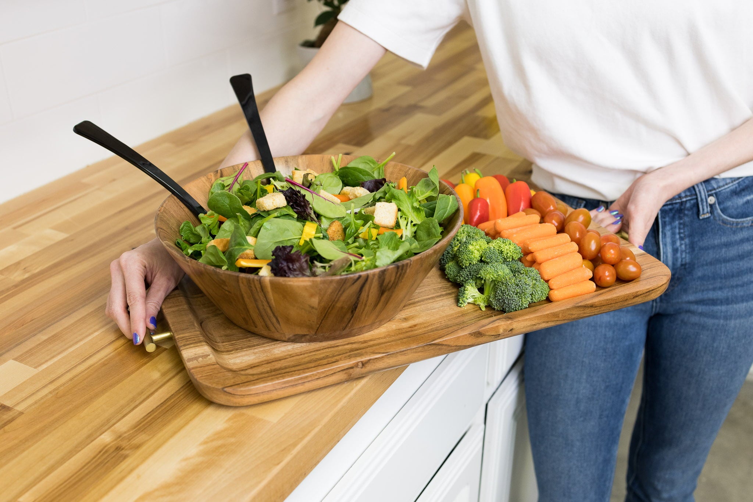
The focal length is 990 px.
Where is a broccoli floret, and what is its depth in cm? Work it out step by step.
Position in the image: (511, 293)
Edge pixels: (492, 305), (530, 282)
Span in pixels = sqrt((530 - 492)^2 + (305 - 282)^2) = 44 px
True span ≈ 4.8 cm
Depth = focal length * true span / span in pixels = 990 * 4.8 / 44 = 108.0 cm
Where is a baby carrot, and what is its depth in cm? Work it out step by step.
Position in the image: (532, 232)
Edge pixels: (503, 236), (555, 227)
Span in pixels = sqrt((555 - 503)^2 + (236 - 227)^2) = 53 px
True span ≈ 6.1 cm
Depth = focal length * true span / span in pixels = 990 * 6.1 / 53 = 113.9 cm
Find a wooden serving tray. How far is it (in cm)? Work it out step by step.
Position in the image: (369, 351)
Edge pixels: (184, 363), (663, 291)
Span in pixels = sqrt((663 - 184)^2 + (363 - 291)^2) = 484 px
True span ≈ 49.3 cm
Depth = focal length * true span / span in pixels = 990 * 49.3 / 484 = 100.8 cm
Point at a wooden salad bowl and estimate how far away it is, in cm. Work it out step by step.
Position in the image: (303, 293)
Edge pixels: (168, 252), (418, 284)
Span in pixels = sqrt((418 - 168)^2 + (284 - 252)^2) = 252 px
True span ≈ 24.7 cm
Depth = focal length * true span / span in pixels = 990 * 24.7 / 252 = 97.0 cm
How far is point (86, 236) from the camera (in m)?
1.335
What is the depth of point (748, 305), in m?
1.275
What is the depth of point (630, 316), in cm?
132.0
